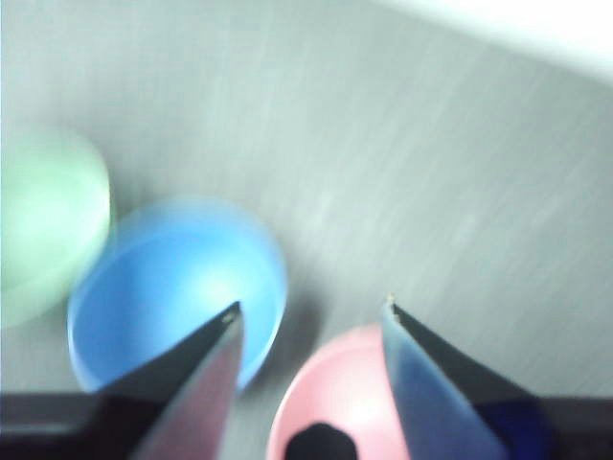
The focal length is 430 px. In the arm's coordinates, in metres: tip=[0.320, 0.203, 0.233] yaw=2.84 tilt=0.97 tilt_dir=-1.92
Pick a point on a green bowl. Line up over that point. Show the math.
Green bowl: pixel (56, 191)
Going straight down, the gripper lands at: (292, 418)
Offset right in the image ~ -0.210 m
Offset up in the image ~ 0.182 m
Image right, in the arm's axes = (cos(yaw), sin(yaw)) = (cos(2.84), sin(2.84)) = (-0.955, 0.297)
Image up, in the arm's axes = (-sin(yaw), cos(yaw)) = (-0.297, -0.955)
Move = offset right * image right + offset up * image up = -0.210 * (-0.955, 0.297) + 0.182 * (-0.297, -0.955) = (0.146, -0.236) m
Goal = tip + move = (0.320, 0.203) + (0.146, -0.236) = (0.466, -0.033) m
Distance to move = sqrt(0.146**2 + (-0.236)**2) = 0.278 m
Lined up before moving (within 0.02 m)? 0.278 >= 0.02, so no
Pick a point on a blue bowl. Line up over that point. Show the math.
Blue bowl: pixel (179, 259)
Going straight down, the gripper lands at: (292, 418)
Offset right in the image ~ -0.096 m
Offset up in the image ~ 0.125 m
Image right, in the arm's axes = (cos(yaw), sin(yaw)) = (cos(2.84), sin(2.84)) = (-0.955, 0.297)
Image up, in the arm's axes = (-sin(yaw), cos(yaw)) = (-0.297, -0.955)
Move = offset right * image right + offset up * image up = -0.096 * (-0.955, 0.297) + 0.125 * (-0.297, -0.955) = (0.055, -0.148) m
Goal = tip + move = (0.320, 0.203) + (0.055, -0.148) = (0.375, 0.055) m
Distance to move = sqrt(0.055**2 + (-0.148)**2) = 0.158 m
Lined up before moving (within 0.02 m)? 0.158 >= 0.02, so no
